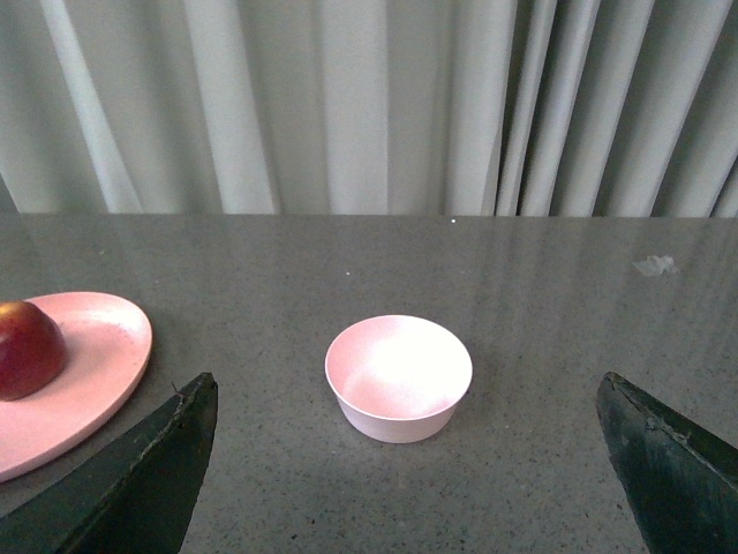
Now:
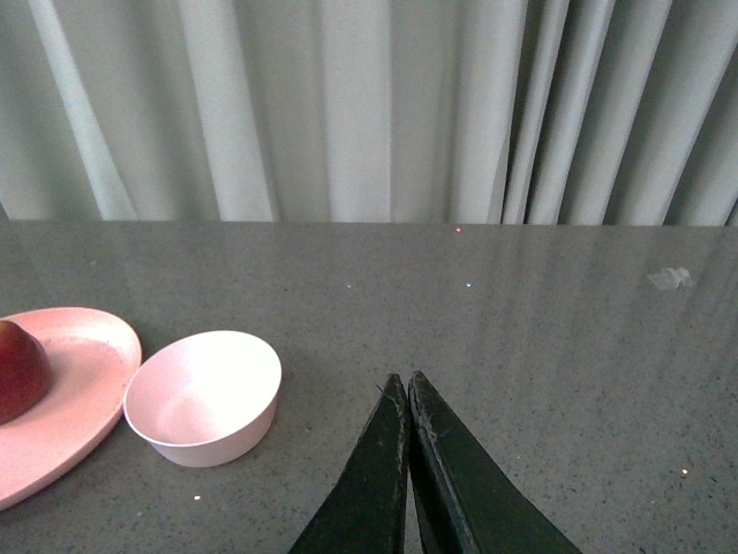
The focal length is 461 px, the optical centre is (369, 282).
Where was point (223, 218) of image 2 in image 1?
[226, 211]
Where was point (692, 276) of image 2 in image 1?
[676, 263]
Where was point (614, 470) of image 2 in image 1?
[595, 437]
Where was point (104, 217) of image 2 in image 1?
[111, 210]
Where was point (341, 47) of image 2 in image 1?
[340, 46]
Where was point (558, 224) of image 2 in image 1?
[549, 215]
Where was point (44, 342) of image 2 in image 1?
[59, 323]
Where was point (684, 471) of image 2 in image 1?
hidden
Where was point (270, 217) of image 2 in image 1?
[271, 210]
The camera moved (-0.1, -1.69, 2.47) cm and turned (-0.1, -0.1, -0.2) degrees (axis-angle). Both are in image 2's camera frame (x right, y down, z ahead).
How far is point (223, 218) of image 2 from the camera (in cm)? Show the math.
Same point in image 1: (226, 211)
Lens distortion: small
Corrected for the turn = (226, 211) rotated by (0.1, 0.1, 0.2) degrees = (227, 210)
Shift in y = 210 - 218 = -8 px, too small to triangulate
Depth ≈ 70.8 cm
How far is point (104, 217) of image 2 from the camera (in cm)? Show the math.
Same point in image 1: (111, 210)
Lens distortion: small
Corrected for the turn = (111, 210) rotated by (0.1, 0.1, 0.2) degrees = (112, 208)
Shift in y = 208 - 217 = -9 px, too small to triangulate
Depth ≈ 71.0 cm
